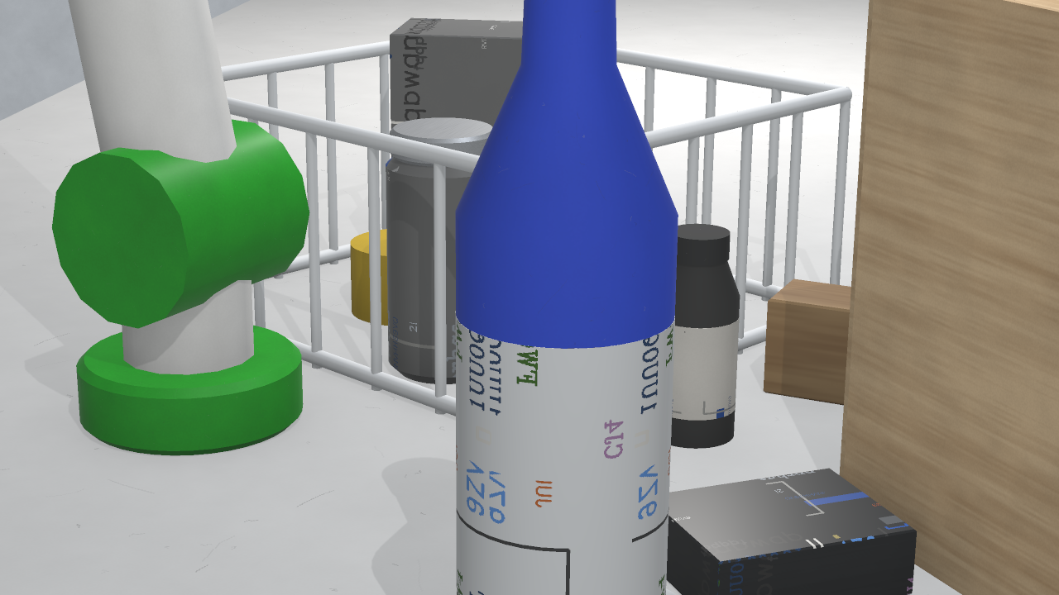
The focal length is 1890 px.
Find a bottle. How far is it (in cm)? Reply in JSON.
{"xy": [704, 339], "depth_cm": 91.8}
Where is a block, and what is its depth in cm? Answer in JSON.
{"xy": [807, 341], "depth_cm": 99.3}
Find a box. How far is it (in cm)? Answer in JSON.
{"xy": [787, 540], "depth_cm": 76.3}
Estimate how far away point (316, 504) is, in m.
0.866
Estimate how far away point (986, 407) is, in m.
0.753
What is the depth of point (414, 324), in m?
1.008
